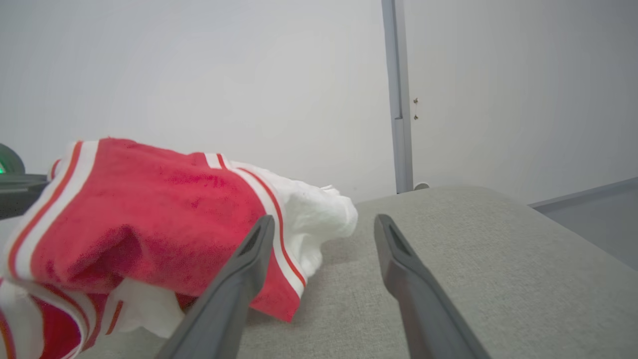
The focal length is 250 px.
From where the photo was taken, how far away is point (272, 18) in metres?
0.456

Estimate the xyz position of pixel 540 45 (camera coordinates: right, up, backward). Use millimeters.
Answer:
(546, 327, -573)

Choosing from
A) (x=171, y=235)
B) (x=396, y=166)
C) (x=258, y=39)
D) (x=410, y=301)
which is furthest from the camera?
(x=396, y=166)

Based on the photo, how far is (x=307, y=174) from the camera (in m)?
0.566

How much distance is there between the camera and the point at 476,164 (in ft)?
2.182

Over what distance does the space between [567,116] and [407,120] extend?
47.0 centimetres

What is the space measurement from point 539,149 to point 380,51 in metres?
0.556

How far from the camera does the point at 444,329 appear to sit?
62mm

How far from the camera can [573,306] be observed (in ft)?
0.652

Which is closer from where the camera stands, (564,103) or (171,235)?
(171,235)

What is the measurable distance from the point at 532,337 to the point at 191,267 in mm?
254

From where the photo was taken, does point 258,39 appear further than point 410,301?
Yes

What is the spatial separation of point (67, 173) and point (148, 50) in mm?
437

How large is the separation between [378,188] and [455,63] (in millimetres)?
346

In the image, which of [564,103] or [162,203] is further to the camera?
[564,103]

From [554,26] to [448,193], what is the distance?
1.815 ft

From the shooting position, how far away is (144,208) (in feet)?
0.424

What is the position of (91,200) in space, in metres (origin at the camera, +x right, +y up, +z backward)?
(-0.116, -0.011, -0.123)

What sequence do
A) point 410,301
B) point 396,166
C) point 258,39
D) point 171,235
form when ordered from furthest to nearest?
point 396,166
point 258,39
point 171,235
point 410,301

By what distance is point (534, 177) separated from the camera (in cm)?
70.1

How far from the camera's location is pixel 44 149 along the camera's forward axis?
0.479 metres

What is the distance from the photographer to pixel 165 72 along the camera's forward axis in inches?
18.26

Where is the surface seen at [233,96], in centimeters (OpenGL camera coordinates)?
(-17.0, 16.5, -49.4)
